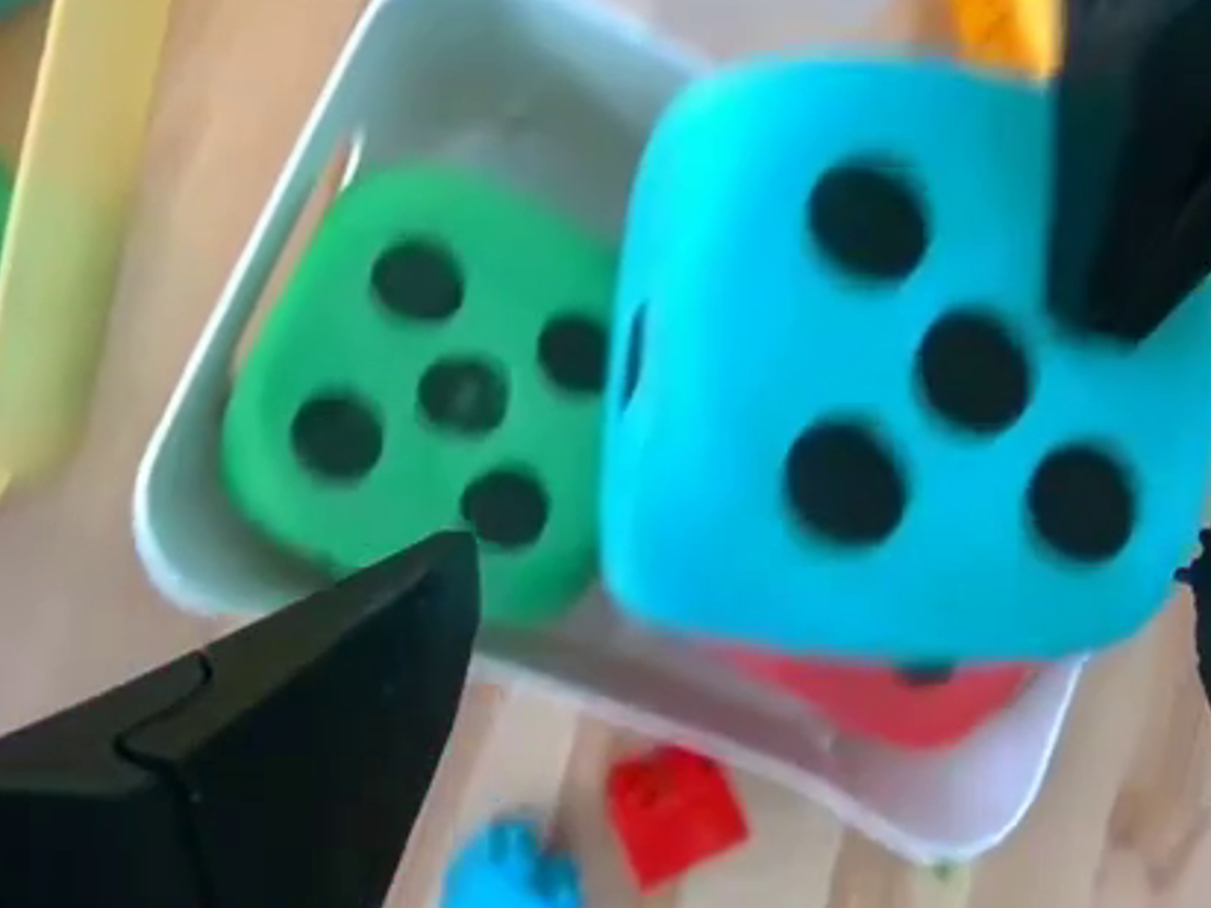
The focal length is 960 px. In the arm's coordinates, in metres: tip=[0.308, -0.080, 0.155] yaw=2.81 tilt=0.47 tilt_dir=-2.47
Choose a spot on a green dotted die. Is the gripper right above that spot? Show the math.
Green dotted die: at (427, 421)
Going straight down, the gripper lands at: (787, 549)
Error right in the image ≈ -0.050 m
Error up in the image ≈ 0.018 m
Image right, in the arm's axes = (cos(yaw), sin(yaw)) = (cos(2.81), sin(2.81)) = (-0.946, 0.326)
Image up, in the arm's axes = (-sin(yaw), cos(yaw)) = (-0.326, -0.946)
Move = error right · image right + error up · image up = -0.050 · (-0.946, 0.326) + 0.018 · (-0.326, -0.946) = (0.041, -0.033) m
New position = tip + move = (0.308, -0.080) + (0.041, -0.033) = (0.349, -0.113) m
Length of the move = √(0.041² + (-0.033)²) = 0.053 m
Lined up (within 0.02 m)? 0.053 ≥ 0.02, so no
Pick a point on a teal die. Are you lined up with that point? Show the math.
Teal die: at (897, 362)
Going straight down, the gripper lands at: (787, 549)
Error right in the image ≈ 0.015 m
Error up in the image ≈ 0.025 m
Image right, in the arm's axes = (cos(yaw), sin(yaw)) = (cos(2.81), sin(2.81)) = (-0.946, 0.326)
Image up, in the arm's axes = (-sin(yaw), cos(yaw)) = (-0.326, -0.946)
Move = error right · image right + error up · image up = 0.015 · (-0.946, 0.326) + 0.025 · (-0.326, -0.946) = (-0.022, -0.019) m
New position = tip + move = (0.308, -0.080) + (-0.022, -0.019) = (0.286, -0.099) m
Length of the move = √((-0.022)² + (-0.019)²) = 0.029 m
Lined up (within 0.02 m)? 0.029 ≥ 0.02, so no
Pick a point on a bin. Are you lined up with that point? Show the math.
Bin: at (189, 498)
Going straight down, the gripper lands at: (787, 549)
Error right in the image ≈ -0.093 m
Error up in the image ≈ 0.004 m
Image right, in the arm's axes = (cos(yaw), sin(yaw)) = (cos(2.81), sin(2.81)) = (-0.946, 0.326)
Image up, in the arm's axes = (-sin(yaw), cos(yaw)) = (-0.326, -0.946)
Move = error right · image right + error up · image up = -0.093 · (-0.946, 0.326) + 0.004 · (-0.326, -0.946) = (0.087, -0.034) m
New position = tip + move = (0.308, -0.080) + (0.087, -0.034) = (0.395, -0.114) m
Length of the move = √(0.087² + (-0.034)²) = 0.093 m
Lined up (within 0.02 m)? 0.093 ≥ 0.02, so no
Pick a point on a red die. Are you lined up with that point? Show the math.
Red die: at (868, 694)
Going straight down, the gripper lands at: (787, 549)
Error right in the image ≈ 0.041 m
Error up in the image ≈ -0.039 m
Image right, in the arm's axes = (cos(yaw), sin(yaw)) = (cos(2.81), sin(2.81)) = (-0.946, 0.326)
Image up, in the arm's axes = (-sin(yaw), cos(yaw)) = (-0.326, -0.946)
Move = error right · image right + error up · image up = 0.041 · (-0.946, 0.326) + (-0.039) · (-0.326, -0.946) = (-0.026, 0.050) m
New position = tip + move = (0.308, -0.080) + (-0.026, 0.050) = (0.282, -0.030) m
Length of the move = √((-0.026)² + 0.050²) = 0.056 m
Lined up (within 0.02 m)? 0.056 ≥ 0.02, so no
